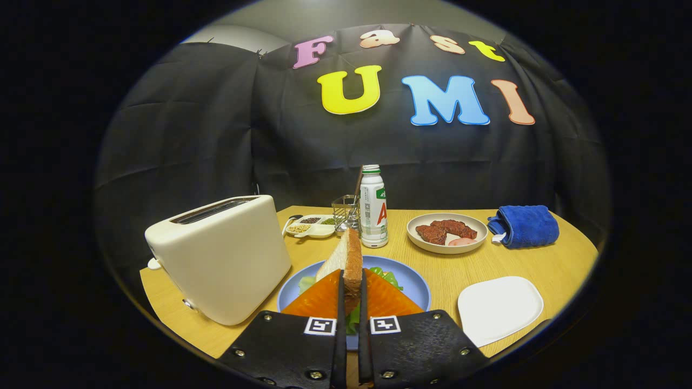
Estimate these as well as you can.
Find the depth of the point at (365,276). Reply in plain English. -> Measured from the camera, the point at (365,276) is 12.0 cm away.
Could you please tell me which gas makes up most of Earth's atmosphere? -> Nitrogen gas
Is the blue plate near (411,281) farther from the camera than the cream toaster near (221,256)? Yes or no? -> Yes
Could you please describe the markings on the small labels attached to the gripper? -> They are white labels with black, blocky square-patterned markers on them.
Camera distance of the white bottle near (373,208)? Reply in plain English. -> The distance from the camera to the white bottle near (373,208) is 35.6 cm.
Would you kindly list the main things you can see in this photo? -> There is a toaster, a bottle, a plate with bread and greens, a dish of dark reddish food, a blue cloth, a white tray-like item, a sectioned dish of food, a wire holder, colourful letters and a gripper on or around a wooden table.
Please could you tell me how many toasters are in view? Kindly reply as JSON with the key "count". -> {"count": 1}
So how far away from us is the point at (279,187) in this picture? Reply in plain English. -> Seen from the camera, the point at (279,187) lies at a depth of 81.6 cm.
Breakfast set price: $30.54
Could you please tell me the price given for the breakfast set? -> The breakfast set is priced at $30.54.
